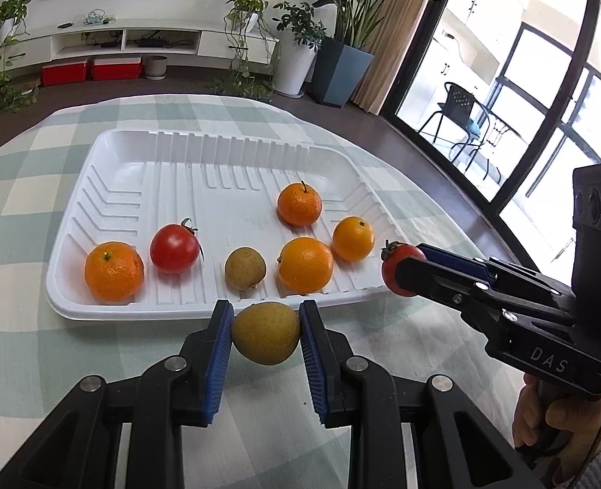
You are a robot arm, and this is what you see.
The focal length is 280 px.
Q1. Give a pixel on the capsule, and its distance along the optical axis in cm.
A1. I can't tell, because I don't see any capsule.

Q2. Give a pixel on the white tray, and its distance along the optical axis in cm.
A2. (125, 162), 24.7 cm

Q3. Is point (95, 94) at a shallower depth than the tomato @ (174, 247)?
A3. No

Q4. Point (251, 465) or point (498, 166): which one is farther away from the camera? Reply in plain English.
A4. Looking at point (251, 465) and point (498, 166), the one further back is point (498, 166).

Q5. What's the distance from my viewpoint to the small brown kiwi-like fruit @ (243, 267)? Measure in cm. Reply in plain English.
A5. In camera coordinates, the small brown kiwi-like fruit @ (243, 267) has a depth of 18.7 cm.

